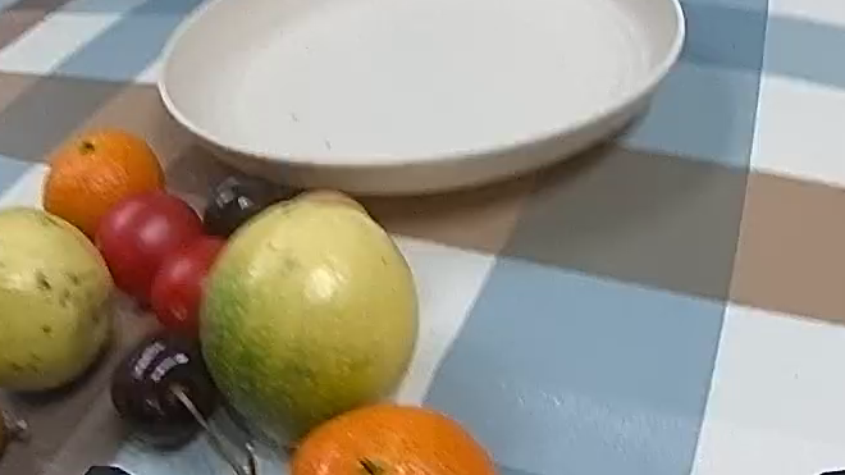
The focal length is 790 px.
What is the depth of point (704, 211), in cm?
27.2
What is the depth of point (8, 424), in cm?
21.5
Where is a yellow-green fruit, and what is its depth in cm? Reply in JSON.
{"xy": [23, 291], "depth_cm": 20.0}
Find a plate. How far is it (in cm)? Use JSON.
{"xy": [401, 59], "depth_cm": 36.2}
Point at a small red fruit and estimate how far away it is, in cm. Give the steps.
Pixel: (179, 284)
Endpoints: (167, 327), (197, 237)
Size in the image = sqrt((197 - 167)**2 + (327 - 237)**2) = 95 px
Real size ~ 2.8 cm
Distance from the camera = focal length * real size / size in the image = 790 * 2.8 / 95 = 23.3 cm
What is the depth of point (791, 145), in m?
0.30
